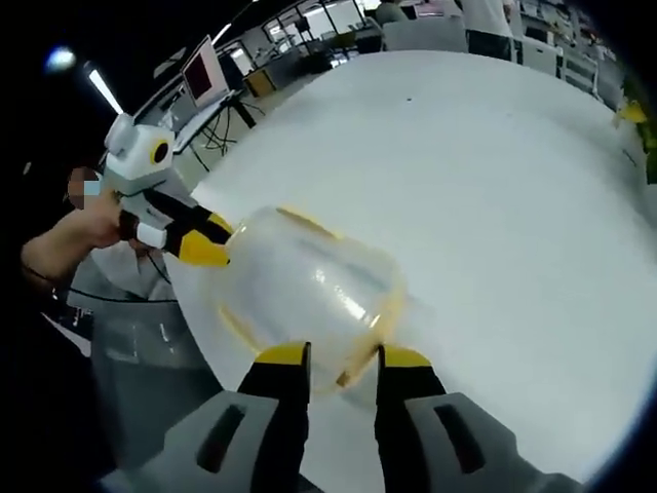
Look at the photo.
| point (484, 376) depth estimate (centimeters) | 13 |
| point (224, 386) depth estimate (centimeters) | 21 |
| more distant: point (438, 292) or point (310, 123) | point (310, 123) |
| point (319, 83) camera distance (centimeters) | 65 |
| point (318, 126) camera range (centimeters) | 43 |
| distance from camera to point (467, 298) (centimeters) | 17 |
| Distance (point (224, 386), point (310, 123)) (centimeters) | 54 |
